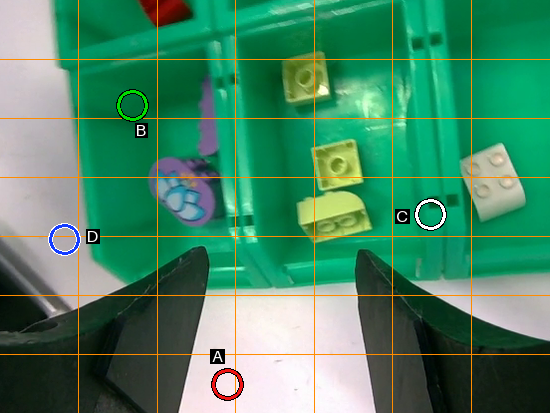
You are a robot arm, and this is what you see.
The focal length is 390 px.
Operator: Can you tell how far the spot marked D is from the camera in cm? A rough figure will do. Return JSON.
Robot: {"result_cm": 39}
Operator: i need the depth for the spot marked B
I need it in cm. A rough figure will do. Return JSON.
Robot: {"result_cm": 33}
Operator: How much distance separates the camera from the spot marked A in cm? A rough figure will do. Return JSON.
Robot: {"result_cm": 35}
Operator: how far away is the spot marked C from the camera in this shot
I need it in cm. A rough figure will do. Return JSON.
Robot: {"result_cm": 22}
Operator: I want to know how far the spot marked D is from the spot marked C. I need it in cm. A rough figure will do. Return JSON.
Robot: {"result_cm": 35}
